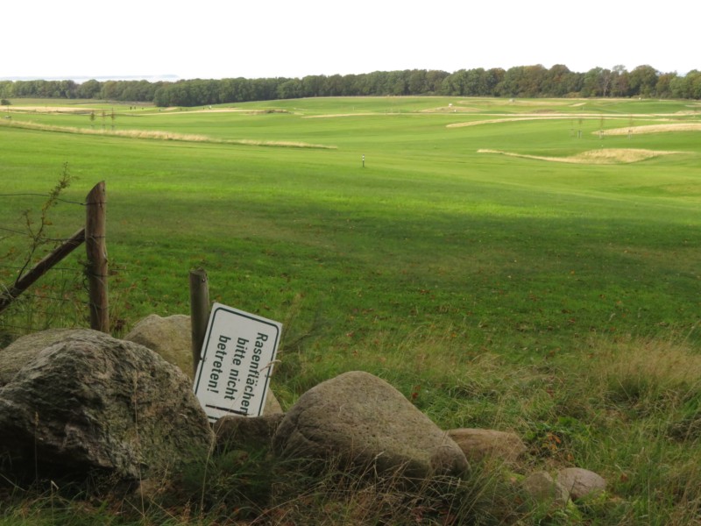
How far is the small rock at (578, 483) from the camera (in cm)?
498.4
